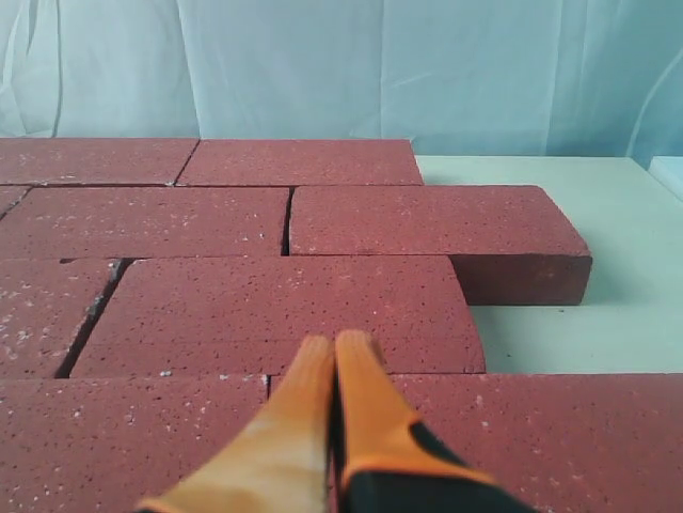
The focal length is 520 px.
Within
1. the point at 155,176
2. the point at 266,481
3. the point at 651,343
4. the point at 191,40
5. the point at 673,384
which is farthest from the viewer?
the point at 191,40

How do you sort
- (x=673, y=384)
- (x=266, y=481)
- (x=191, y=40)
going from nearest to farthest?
(x=266, y=481)
(x=673, y=384)
(x=191, y=40)

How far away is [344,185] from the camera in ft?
1.643

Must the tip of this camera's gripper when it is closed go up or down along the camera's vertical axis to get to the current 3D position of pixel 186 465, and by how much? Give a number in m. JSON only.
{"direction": "down", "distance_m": 0.075}

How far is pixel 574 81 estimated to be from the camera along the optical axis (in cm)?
64.8

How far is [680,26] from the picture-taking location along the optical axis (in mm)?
611

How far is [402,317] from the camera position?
342mm

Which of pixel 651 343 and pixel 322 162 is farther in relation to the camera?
pixel 322 162

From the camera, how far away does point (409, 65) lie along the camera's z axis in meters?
0.645

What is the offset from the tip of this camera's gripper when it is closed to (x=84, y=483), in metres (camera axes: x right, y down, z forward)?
(-0.115, 0.080, 0.120)

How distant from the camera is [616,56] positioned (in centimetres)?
63.1

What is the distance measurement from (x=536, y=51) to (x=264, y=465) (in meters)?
0.662

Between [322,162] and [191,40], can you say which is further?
[191,40]

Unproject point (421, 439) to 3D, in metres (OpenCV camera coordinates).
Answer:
(0.012, 0.030, 0.077)

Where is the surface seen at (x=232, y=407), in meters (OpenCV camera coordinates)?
(-0.056, 0.089, 0.275)

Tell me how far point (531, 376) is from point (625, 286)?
207 millimetres

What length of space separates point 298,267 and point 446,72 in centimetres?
38.0

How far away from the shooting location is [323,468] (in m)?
0.069

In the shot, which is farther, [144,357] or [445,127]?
[445,127]

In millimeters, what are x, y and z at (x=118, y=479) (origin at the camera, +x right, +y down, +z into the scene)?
(-101, 111, 242)

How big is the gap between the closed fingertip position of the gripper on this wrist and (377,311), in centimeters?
22.8

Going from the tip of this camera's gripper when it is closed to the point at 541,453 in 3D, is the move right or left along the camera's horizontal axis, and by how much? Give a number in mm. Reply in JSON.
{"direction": "right", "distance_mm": 99}

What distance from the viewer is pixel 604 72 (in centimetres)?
64.1

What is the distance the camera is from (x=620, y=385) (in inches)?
11.69

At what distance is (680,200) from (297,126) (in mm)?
455

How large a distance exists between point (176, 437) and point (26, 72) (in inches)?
23.62

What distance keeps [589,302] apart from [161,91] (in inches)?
21.59
